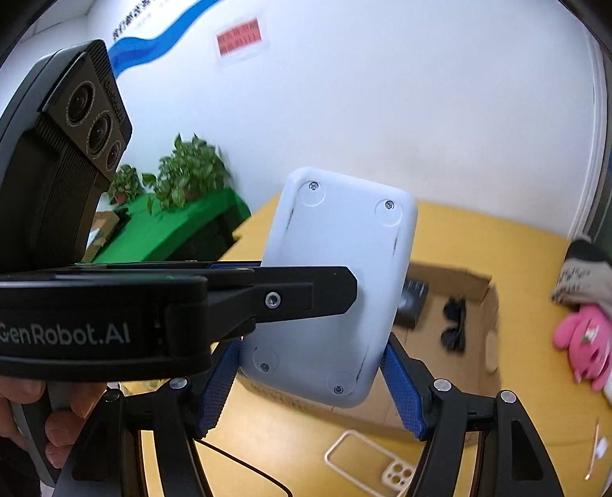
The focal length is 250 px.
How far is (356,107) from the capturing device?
2.414 feet

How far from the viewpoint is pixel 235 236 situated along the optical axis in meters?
0.82

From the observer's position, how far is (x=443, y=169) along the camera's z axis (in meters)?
0.73

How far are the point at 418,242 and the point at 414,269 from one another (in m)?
0.23

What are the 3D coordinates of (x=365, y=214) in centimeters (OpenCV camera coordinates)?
(2.6, -1.5, 10.4)

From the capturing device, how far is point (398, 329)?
16.99 inches

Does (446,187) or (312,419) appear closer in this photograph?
(312,419)

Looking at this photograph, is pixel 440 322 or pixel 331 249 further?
pixel 440 322

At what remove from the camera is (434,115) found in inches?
25.02

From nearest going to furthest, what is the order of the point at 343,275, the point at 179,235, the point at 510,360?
the point at 343,275
the point at 510,360
the point at 179,235

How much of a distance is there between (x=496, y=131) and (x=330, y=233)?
84.6 centimetres

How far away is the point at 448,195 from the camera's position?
77.2 cm

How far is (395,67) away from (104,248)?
1513 millimetres

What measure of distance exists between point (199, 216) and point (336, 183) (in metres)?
1.09

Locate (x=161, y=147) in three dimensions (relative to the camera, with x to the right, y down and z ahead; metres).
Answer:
(-0.861, -0.625, 1.213)

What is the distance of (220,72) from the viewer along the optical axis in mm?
808

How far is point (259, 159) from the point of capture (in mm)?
1030
